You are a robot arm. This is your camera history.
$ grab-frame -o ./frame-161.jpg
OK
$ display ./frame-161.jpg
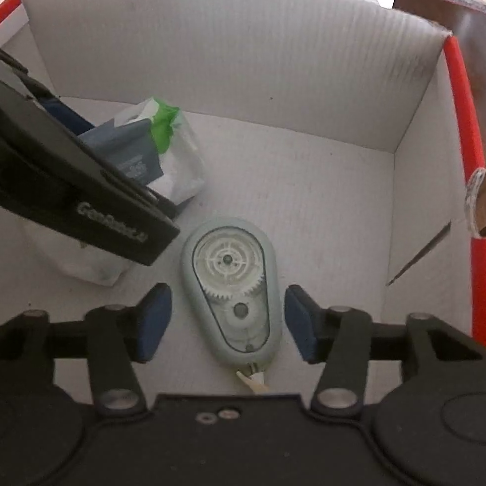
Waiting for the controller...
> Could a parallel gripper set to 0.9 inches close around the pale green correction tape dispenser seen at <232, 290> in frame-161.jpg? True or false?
False
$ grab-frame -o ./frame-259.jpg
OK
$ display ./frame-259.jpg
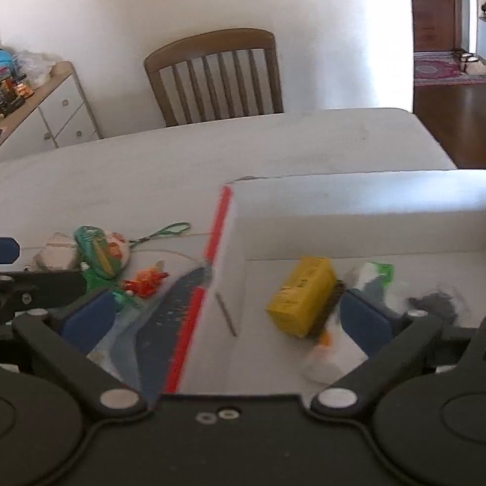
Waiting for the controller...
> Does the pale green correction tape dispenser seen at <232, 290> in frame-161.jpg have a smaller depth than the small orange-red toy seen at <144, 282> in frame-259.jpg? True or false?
True
